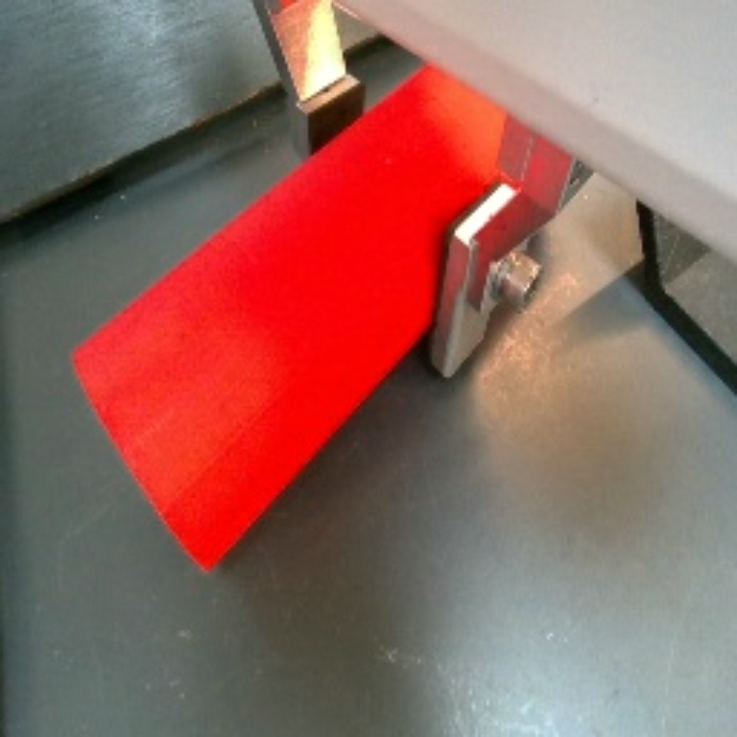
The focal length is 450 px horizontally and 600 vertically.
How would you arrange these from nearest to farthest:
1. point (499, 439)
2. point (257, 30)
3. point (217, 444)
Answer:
point (217, 444) < point (499, 439) < point (257, 30)

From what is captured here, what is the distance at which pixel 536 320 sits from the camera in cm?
14.9

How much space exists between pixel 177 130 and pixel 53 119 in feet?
0.15

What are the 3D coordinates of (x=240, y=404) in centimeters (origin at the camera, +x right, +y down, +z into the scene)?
(-2.7, 0.6, 10.1)

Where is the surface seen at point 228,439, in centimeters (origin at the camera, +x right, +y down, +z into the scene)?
(-2.9, 1.1, 10.0)

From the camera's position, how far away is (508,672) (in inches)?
4.17

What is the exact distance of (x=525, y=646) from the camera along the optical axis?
10.8 centimetres

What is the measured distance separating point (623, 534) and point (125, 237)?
0.19m

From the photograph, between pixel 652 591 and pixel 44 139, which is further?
pixel 44 139

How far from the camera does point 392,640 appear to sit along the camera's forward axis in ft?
0.36

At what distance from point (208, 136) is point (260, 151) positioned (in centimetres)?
2.5

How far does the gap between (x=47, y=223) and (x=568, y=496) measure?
208mm

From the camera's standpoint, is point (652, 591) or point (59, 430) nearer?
point (652, 591)

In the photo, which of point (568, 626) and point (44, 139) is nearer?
point (568, 626)

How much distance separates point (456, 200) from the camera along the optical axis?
12.6 centimetres

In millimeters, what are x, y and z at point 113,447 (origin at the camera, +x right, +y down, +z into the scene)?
(-75, 17, 137)

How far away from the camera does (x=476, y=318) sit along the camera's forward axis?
0.433ft

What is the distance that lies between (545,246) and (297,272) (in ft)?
0.32

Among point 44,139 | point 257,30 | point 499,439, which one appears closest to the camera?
point 499,439

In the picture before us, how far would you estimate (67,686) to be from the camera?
10.9 cm

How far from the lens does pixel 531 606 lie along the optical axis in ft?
0.37

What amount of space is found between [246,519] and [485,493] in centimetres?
6.4

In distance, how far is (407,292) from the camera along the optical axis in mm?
122
